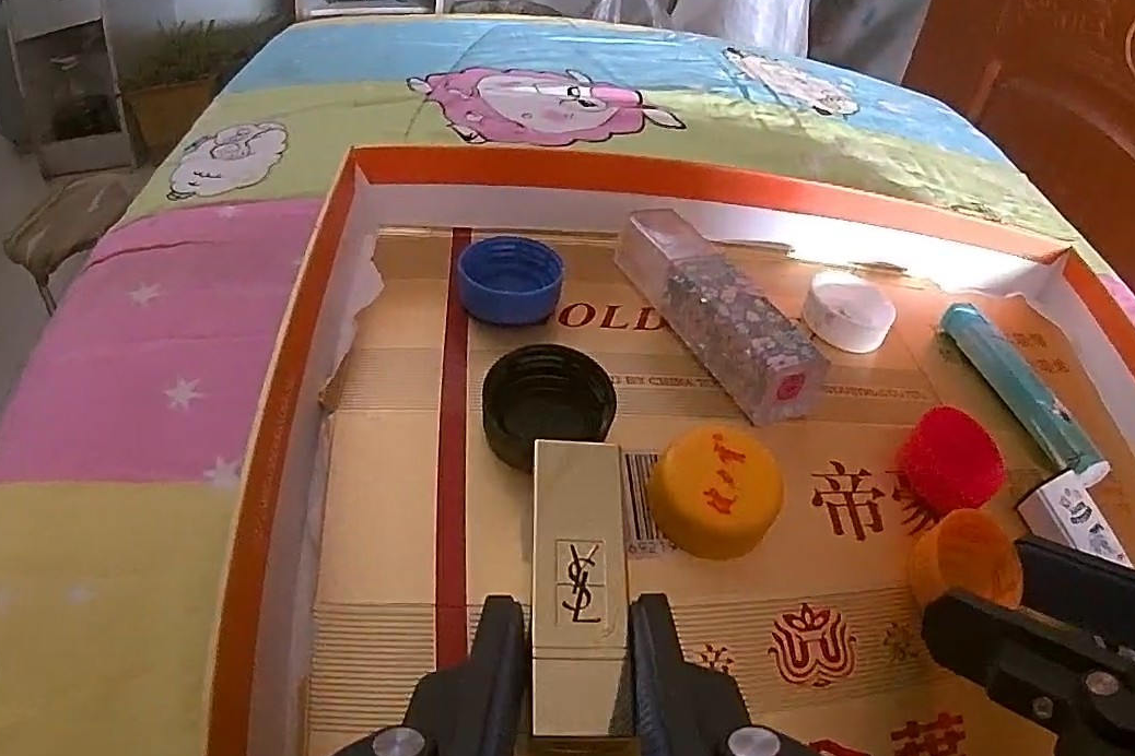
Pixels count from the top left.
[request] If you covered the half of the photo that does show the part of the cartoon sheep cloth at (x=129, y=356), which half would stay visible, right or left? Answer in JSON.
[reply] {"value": "right"}
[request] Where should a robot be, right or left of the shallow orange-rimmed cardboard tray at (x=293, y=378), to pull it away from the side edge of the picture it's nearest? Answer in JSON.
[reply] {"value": "right"}
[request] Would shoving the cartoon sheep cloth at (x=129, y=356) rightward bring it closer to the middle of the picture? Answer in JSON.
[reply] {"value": "yes"}
